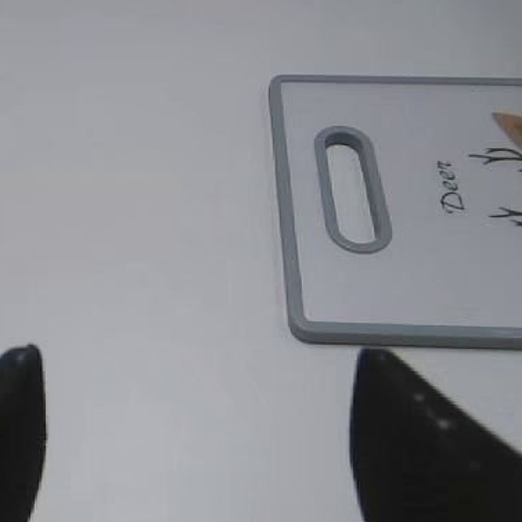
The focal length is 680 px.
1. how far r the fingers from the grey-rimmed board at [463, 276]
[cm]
32.5
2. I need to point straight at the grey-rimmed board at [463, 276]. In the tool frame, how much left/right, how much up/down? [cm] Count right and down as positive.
16.0, 10.1
